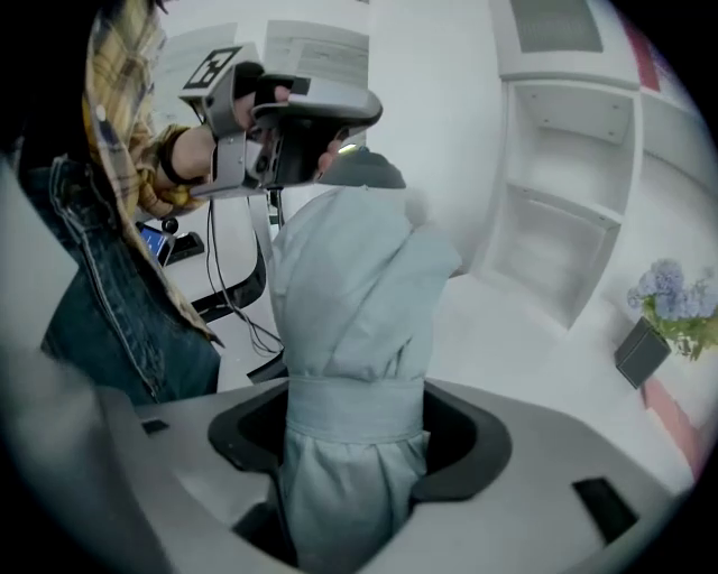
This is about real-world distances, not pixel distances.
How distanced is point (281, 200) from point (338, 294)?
0.715 meters

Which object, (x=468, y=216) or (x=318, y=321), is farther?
(x=468, y=216)

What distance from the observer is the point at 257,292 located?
57.6 cm

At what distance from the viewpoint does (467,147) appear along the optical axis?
1.557 ft

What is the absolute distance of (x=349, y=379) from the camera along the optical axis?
0.068m

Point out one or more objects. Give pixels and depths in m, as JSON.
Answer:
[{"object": "umbrella", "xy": [353, 279], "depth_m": 0.076}]

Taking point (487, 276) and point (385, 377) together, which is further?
point (487, 276)

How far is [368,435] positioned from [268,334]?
60.8 centimetres

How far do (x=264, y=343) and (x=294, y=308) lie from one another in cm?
58.2

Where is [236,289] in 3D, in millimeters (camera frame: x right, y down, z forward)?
(-424, -2, 517)

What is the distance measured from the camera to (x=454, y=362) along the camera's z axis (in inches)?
7.71

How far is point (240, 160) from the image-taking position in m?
0.105

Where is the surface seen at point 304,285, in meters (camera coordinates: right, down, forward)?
(-0.026, -0.003, 0.081)

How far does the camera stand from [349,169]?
504 mm

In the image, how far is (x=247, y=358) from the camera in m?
0.513

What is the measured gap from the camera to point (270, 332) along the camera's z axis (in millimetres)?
574

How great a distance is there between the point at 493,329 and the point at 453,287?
0.434 feet
